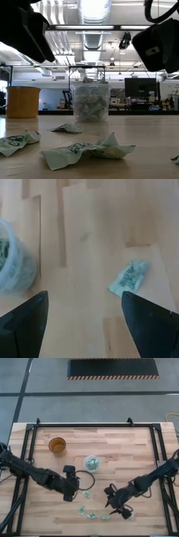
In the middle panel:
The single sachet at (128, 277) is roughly 29 mm across.
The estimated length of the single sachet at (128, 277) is 58 mm.
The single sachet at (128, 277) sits 209 mm from the camera.
